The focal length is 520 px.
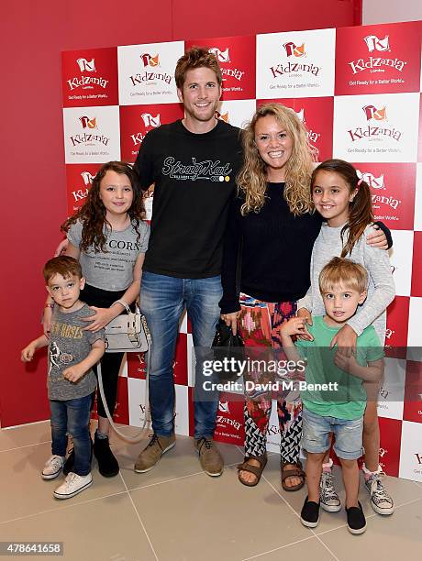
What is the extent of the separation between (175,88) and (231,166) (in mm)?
650

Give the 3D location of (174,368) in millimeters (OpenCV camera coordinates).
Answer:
(-205, 495, 2939)

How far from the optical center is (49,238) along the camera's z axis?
2992 mm

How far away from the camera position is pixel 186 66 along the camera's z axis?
2260mm

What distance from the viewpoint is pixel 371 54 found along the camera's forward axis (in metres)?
2.28

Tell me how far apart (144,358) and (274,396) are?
83 cm

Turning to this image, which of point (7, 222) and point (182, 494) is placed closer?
point (182, 494)

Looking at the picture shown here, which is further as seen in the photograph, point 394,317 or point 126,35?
point 126,35

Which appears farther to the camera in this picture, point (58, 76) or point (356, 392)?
point (58, 76)

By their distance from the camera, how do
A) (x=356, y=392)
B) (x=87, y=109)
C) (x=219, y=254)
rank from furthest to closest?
(x=87, y=109), (x=219, y=254), (x=356, y=392)

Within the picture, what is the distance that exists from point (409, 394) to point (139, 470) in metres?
1.35

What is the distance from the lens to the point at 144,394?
302 cm

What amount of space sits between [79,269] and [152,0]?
6.22ft

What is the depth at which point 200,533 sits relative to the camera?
2.12m

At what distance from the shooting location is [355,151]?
2385mm

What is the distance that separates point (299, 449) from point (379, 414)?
1.42 ft

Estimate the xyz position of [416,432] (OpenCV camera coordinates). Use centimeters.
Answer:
(98, 72, 248)

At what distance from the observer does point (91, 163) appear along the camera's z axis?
112 inches

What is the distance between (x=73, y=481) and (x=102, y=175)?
1403 mm

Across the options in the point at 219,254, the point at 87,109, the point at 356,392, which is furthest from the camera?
the point at 87,109

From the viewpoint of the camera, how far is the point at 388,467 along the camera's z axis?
255 centimetres

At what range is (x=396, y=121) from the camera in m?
2.29

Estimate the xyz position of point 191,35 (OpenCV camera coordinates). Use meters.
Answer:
(-0.13, -1.60, 3.39)
